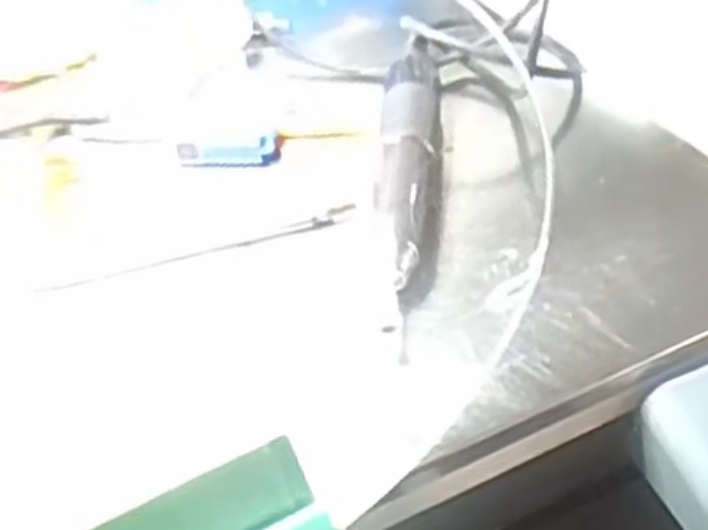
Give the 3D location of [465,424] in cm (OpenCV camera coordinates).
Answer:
(3.7, 5.3, 33.8)

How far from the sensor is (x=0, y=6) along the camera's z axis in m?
0.594

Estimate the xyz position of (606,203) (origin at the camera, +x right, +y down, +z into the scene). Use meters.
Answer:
(0.104, -0.025, 0.417)

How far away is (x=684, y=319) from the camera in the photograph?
14.57 inches

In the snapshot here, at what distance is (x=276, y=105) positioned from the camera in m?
0.503

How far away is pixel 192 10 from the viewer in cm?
59.0

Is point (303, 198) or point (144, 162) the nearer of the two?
point (303, 198)

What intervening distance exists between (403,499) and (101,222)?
190mm

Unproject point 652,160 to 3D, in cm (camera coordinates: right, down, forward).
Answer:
(13.0, -4.6, 44.0)

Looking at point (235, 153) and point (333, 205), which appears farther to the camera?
point (235, 153)

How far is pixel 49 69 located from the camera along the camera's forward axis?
1.850 ft

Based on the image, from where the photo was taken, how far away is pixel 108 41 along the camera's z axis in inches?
22.63

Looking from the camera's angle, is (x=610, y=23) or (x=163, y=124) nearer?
(x=163, y=124)

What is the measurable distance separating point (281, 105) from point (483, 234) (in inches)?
5.68

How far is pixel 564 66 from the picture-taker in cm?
51.7

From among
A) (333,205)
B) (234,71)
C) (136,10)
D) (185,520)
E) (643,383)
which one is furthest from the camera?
(136,10)

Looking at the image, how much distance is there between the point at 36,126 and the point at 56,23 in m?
0.110

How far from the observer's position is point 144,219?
0.438 meters

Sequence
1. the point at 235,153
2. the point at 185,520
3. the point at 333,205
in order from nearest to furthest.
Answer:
the point at 185,520, the point at 333,205, the point at 235,153

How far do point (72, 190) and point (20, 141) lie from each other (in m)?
0.061

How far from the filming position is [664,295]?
378 millimetres

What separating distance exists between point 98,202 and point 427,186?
145 mm

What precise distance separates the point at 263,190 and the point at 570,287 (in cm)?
14.2
